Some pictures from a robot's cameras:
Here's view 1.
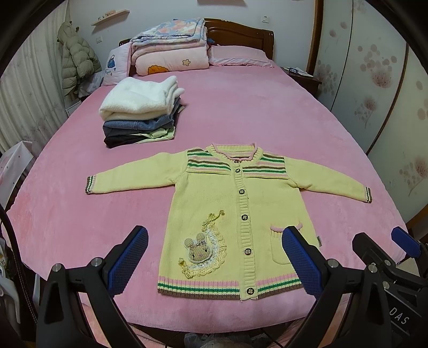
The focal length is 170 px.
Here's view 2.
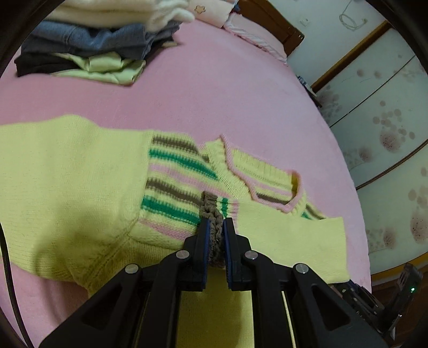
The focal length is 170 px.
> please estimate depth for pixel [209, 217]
around 11.9 cm
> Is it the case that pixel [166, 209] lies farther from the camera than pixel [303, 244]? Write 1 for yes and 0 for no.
0
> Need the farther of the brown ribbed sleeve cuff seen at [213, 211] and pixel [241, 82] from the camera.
pixel [241, 82]
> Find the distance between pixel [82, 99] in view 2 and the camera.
around 12.6 cm
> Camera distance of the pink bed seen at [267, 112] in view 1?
around 65.1 cm
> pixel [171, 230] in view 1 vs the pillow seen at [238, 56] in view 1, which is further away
the pillow seen at [238, 56] in view 1
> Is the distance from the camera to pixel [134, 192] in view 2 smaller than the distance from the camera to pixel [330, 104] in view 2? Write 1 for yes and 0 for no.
1
